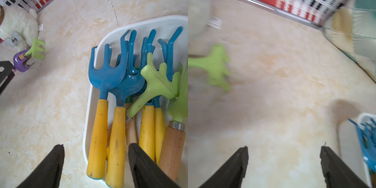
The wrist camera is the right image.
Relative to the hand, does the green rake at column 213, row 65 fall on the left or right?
left

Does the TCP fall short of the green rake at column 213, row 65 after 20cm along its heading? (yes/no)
no

